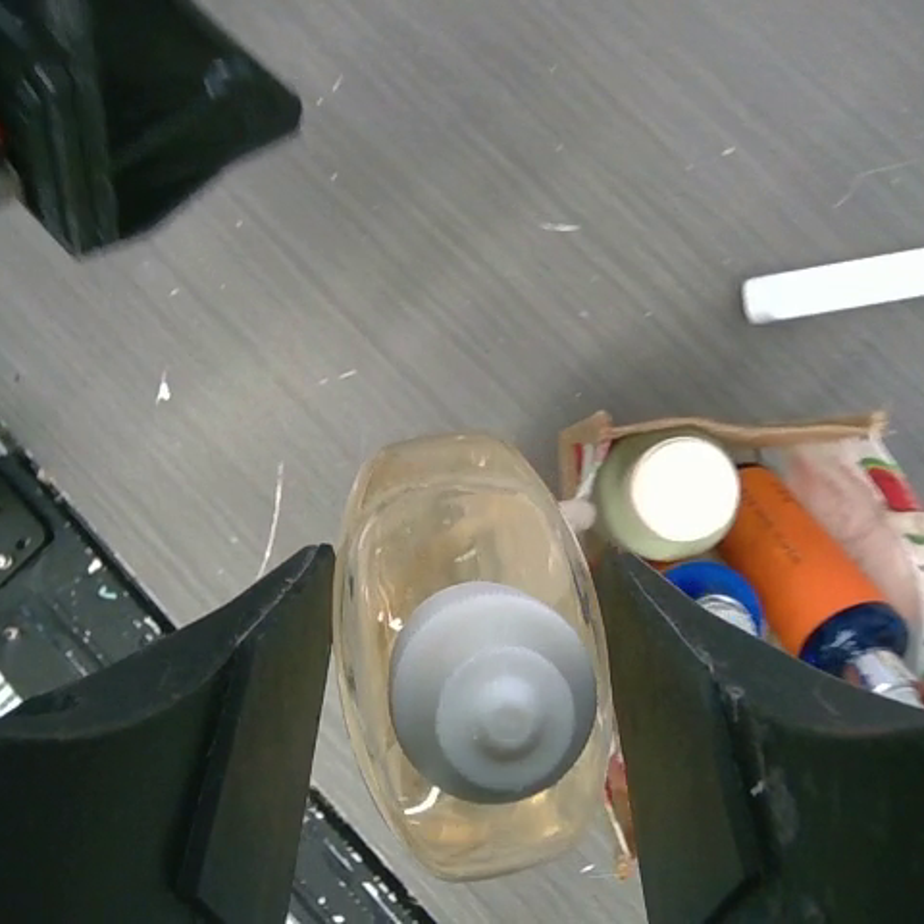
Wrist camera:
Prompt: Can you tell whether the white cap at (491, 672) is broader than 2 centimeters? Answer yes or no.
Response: yes

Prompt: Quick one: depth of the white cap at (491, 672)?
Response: 11.2 centimeters

